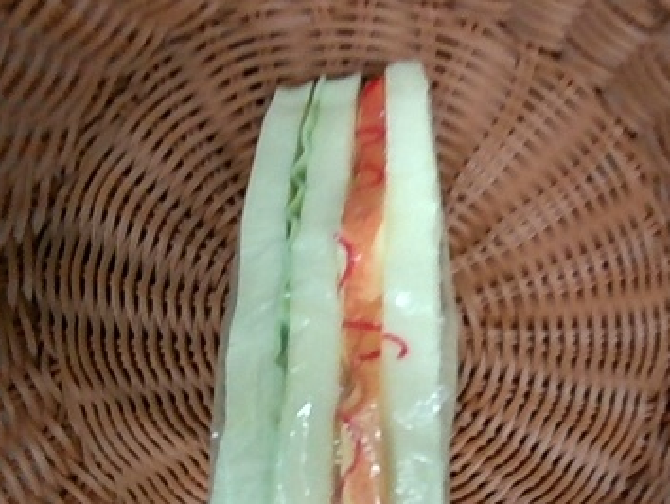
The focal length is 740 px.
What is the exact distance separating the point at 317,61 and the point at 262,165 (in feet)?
0.153

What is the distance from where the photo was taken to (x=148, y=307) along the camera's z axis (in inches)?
10.03

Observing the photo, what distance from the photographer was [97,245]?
252mm

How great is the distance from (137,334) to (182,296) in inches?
0.81

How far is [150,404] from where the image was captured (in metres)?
0.261

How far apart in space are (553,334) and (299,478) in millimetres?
116

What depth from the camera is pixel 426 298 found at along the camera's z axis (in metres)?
0.166

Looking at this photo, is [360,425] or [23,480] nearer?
[360,425]

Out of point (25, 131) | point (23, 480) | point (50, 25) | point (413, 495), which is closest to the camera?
point (413, 495)

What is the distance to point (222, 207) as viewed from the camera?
0.803 ft

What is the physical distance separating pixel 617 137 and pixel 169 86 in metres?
0.142

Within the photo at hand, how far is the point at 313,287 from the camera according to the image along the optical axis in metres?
0.170

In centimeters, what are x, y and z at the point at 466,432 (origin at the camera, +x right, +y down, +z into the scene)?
(4.5, 6.2, 24.8)

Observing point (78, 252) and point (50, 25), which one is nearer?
point (50, 25)

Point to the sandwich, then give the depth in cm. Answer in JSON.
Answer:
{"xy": [330, 391], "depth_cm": 15.7}

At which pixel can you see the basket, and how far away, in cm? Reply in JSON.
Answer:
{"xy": [652, 260], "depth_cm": 22.7}

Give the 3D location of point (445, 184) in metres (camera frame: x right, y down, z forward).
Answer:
(0.035, -0.021, 0.230)

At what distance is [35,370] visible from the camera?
0.868ft

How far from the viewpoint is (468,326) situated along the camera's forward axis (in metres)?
0.240
